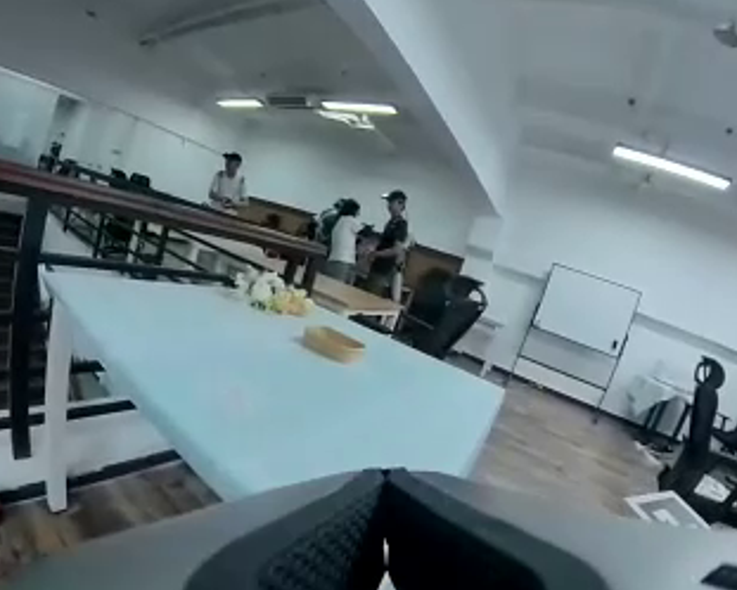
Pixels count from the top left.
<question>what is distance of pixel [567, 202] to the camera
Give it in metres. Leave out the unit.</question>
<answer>4.45</answer>
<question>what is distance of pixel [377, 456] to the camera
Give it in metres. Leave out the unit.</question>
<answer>0.53</answer>
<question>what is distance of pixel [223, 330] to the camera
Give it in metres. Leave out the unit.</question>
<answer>0.85</answer>
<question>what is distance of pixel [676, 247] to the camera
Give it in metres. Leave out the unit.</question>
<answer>3.75</answer>
